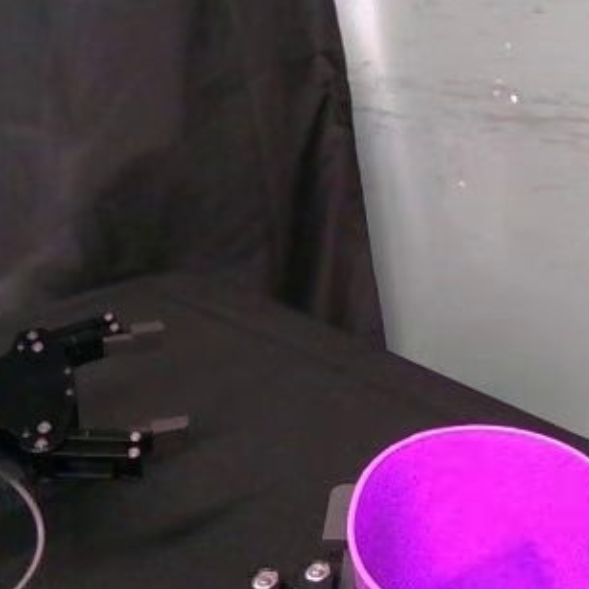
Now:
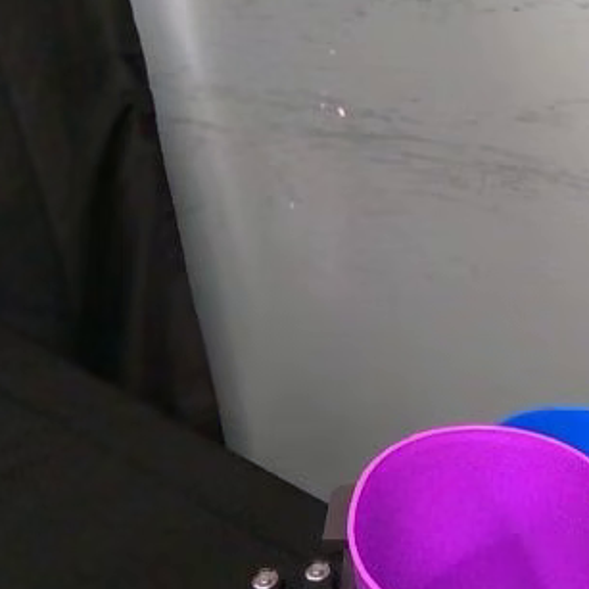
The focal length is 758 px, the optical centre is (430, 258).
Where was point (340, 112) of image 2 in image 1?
[513, 98]
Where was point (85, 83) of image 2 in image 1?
[292, 76]
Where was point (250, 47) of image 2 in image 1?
[430, 43]
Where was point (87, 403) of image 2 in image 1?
[315, 337]
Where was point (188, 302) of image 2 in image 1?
[367, 269]
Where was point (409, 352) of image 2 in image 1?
[569, 314]
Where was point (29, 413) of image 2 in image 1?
[271, 342]
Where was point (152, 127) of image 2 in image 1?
[342, 115]
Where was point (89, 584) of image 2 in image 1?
[354, 458]
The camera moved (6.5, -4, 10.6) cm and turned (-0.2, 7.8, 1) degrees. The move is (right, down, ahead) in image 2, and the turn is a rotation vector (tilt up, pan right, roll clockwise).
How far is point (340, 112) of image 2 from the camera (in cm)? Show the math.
Match in image 1: (513, 98)
Lens distortion: small
Corrected for the turn = (513, 98) rotated by (0.2, -7.8, -1) degrees = (407, 96)
Parallax in x = 407 - 340 = 67 px
Pixels from centre = 407 - 430 = -23 px
Depth = (focal length × move right - pixels from centre × move ahead) / parallax = (758 × 6.5 - (-23) × 10.6) / 67 = (4927 - (-243.8)) / 67 = 5170.8 / 67 = 77.2 cm
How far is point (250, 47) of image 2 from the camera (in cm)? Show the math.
Match in image 1: (430, 43)
Lens distortion: small
Corrected for the turn = (430, 43) rotated by (0.2, -7.8, -1) degrees = (322, 39)
Parallax in x = 322 - 250 = 72 px
Pixels from centre = 322 - 430 = -108 px
Depth = (focal length × move right - pixels from centre × move ahead) / parallax = (758 × 6.5 - (-108) × 10.6) / 72 = (4927 - (-1144.8)) / 72 = 6071.8 / 72 = 84.3 cm
